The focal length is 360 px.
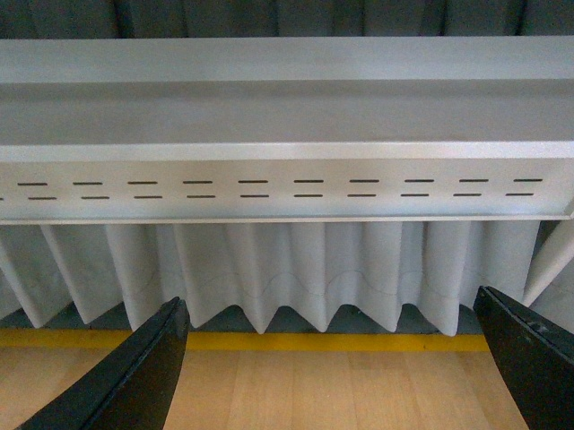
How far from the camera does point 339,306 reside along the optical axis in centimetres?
79.4

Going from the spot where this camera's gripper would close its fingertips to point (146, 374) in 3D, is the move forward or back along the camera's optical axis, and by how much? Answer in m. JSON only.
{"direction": "back", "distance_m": 0.024}

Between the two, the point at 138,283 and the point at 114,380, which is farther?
the point at 138,283

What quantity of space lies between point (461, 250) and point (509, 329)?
2.156 ft

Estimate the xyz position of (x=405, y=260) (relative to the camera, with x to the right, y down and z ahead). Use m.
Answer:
(0.250, 0.087, 0.753)

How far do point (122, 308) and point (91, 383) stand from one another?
856 mm

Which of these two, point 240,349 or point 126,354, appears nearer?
point 126,354

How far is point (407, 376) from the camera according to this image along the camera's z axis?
72.2 cm

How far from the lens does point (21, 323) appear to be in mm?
844

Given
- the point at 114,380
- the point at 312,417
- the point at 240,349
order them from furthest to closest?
the point at 240,349 > the point at 312,417 > the point at 114,380

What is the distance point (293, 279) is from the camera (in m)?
0.77

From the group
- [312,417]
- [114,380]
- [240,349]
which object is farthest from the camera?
[240,349]

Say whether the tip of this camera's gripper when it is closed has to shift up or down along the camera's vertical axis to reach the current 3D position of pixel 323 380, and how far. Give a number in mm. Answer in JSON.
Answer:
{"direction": "down", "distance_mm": 304}

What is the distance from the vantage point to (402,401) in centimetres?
68.1

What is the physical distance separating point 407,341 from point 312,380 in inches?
9.13

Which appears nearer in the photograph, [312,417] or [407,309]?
[312,417]

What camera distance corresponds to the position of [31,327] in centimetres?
84.9

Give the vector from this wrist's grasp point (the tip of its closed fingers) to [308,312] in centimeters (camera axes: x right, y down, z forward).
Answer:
(3.6, 17.3, 65.2)

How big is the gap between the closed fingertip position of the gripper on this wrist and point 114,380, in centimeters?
5.3

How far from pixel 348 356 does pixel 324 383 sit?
0.08 metres

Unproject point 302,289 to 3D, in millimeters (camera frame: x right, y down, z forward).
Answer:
(32, 149, 756)

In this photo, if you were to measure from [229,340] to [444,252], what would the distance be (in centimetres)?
49.3

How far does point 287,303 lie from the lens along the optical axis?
0.79 meters

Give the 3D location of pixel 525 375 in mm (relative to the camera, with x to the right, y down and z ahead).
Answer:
(54, 36, 81)

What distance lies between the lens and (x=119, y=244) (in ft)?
2.25

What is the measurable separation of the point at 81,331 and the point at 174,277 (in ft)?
0.91

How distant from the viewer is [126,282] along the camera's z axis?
719mm
